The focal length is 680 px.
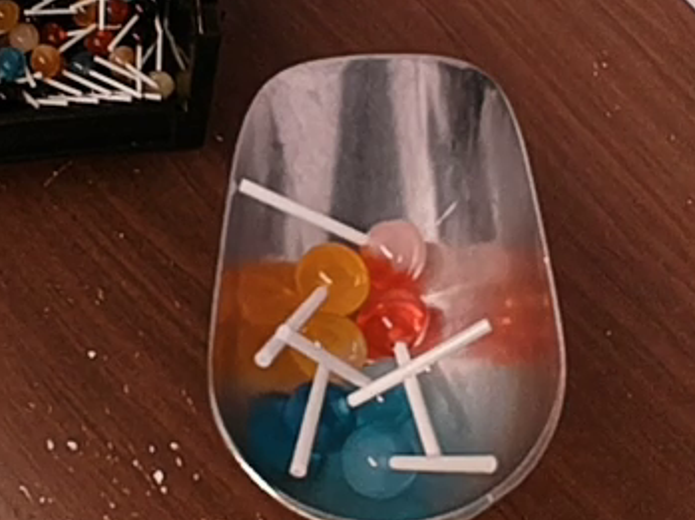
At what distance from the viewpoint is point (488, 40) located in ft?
1.315

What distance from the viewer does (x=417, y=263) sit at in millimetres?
128

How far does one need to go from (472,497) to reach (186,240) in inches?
9.58

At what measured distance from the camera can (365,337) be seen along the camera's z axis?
12.3cm

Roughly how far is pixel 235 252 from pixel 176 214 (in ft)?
0.694

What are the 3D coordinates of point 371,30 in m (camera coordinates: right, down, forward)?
(0.013, -0.134, 0.380)

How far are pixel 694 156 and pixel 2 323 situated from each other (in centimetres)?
43.2

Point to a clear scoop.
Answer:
(379, 287)

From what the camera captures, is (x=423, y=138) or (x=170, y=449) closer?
(x=423, y=138)

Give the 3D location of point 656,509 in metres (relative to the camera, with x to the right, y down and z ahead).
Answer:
(0.170, 0.143, 0.335)

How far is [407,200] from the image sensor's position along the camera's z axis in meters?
0.133

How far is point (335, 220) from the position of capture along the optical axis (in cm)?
13.1

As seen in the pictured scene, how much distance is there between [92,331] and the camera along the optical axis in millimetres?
290

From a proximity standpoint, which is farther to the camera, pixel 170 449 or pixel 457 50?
pixel 457 50

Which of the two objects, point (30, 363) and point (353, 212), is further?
point (30, 363)

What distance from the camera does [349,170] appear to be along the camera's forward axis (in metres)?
0.135

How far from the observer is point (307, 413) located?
0.364ft
